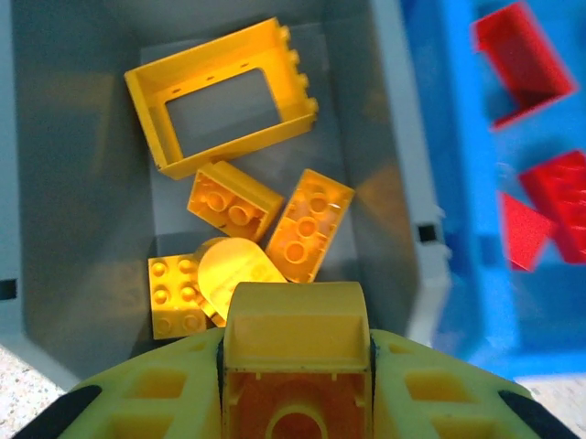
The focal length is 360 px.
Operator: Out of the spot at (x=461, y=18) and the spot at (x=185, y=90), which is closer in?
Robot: spot at (x=461, y=18)
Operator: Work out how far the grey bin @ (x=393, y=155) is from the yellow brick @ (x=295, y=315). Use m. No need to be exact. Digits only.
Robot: 0.07
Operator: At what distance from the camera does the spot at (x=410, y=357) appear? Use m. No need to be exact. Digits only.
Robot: 0.07
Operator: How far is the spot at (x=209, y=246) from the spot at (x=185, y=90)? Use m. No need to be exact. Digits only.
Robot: 0.12
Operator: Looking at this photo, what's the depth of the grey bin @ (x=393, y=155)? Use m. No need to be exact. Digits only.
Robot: 0.13
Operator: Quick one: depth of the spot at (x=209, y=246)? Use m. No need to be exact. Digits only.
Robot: 0.19
